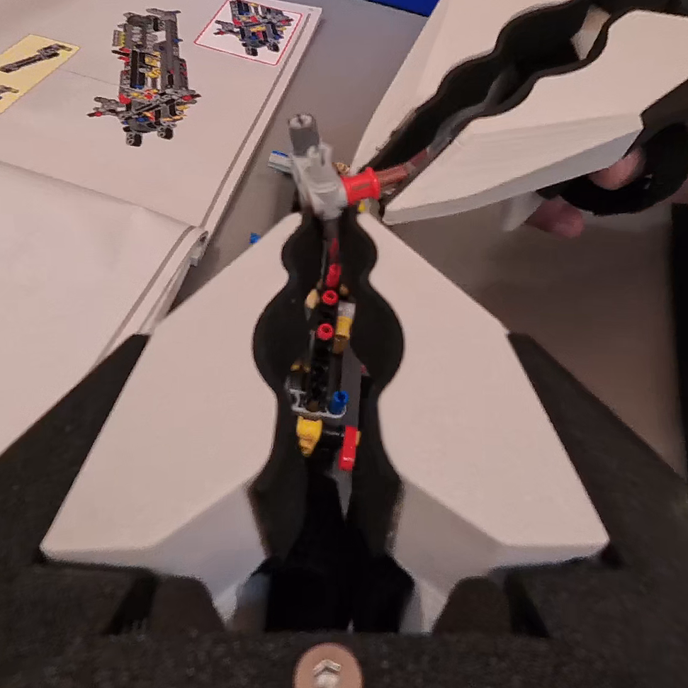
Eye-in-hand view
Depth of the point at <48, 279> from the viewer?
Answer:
220 millimeters
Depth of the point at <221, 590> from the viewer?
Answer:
74 millimeters
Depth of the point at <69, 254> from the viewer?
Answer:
226 millimeters
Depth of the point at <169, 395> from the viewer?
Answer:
85 millimeters
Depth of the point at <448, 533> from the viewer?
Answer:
70 millimeters
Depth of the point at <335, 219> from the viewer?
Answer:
129 millimeters
